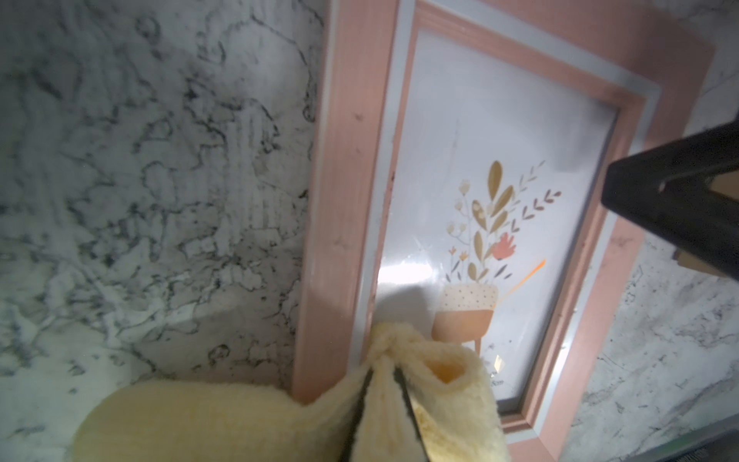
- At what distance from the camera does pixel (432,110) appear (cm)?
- 8.8 cm
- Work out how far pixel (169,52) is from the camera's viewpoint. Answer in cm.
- 6.8 cm
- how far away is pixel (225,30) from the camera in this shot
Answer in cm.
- 7.0 cm
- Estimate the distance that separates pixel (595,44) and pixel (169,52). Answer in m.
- 0.135 m
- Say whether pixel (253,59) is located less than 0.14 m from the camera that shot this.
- Yep
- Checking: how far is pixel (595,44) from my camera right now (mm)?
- 92 mm
